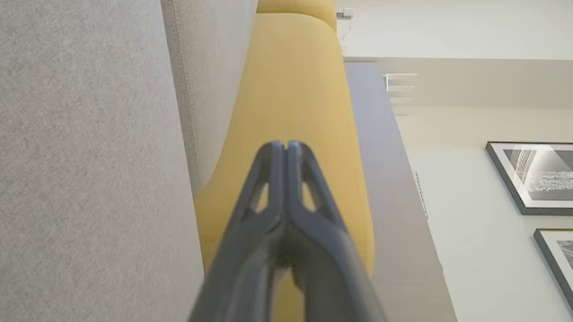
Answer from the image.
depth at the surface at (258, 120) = 110.0 centimetres.
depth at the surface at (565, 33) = 228.0 centimetres.
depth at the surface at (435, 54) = 207.6 centimetres.
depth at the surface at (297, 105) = 116.7 centimetres.
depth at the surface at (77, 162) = 24.4 centimetres.
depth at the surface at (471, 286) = 141.3 centimetres.
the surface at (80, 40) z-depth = 23.9 centimetres.
